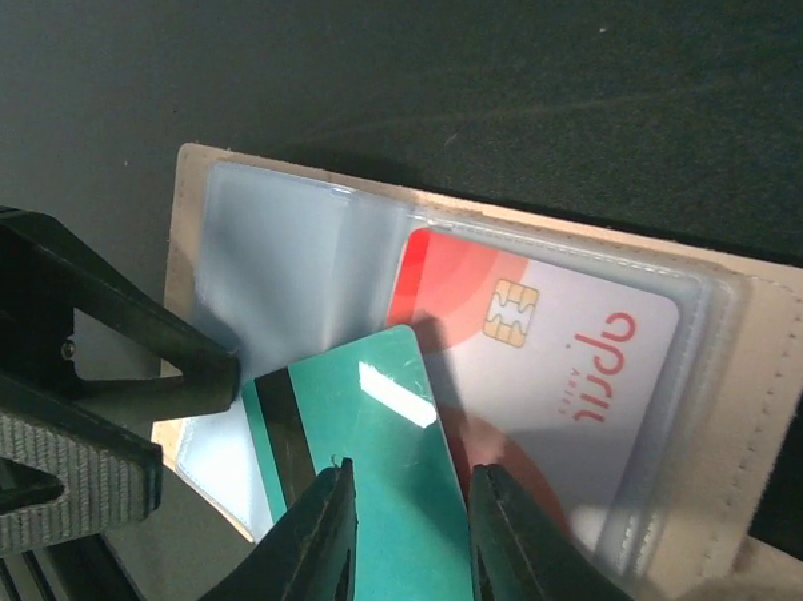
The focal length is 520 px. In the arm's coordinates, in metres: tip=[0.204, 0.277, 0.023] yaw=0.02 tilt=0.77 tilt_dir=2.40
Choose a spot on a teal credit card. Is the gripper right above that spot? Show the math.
Teal credit card: pixel (358, 403)
Where the gripper would land: (433, 485)
Error right in the picture ~ -0.019 m
Error up in the picture ~ 0.015 m
Picture right, in the arm's axes = (cos(yaw), sin(yaw)) = (cos(0.02), sin(0.02)) = (1.000, 0.020)
Picture up, in the arm's axes = (-sin(yaw), cos(yaw)) = (-0.020, 1.000)
Move = error right * picture right + error up * picture up = -0.019 * (1.000, 0.020) + 0.015 * (-0.020, 1.000) = (-0.019, 0.015) m
Target = tip + move = (0.204, 0.277) + (-0.019, 0.015) = (0.185, 0.292) m
Length of the move = sqrt((-0.019)**2 + 0.015**2) = 0.024 m
Lined up (within 0.02 m)? 0.024 >= 0.02, so no
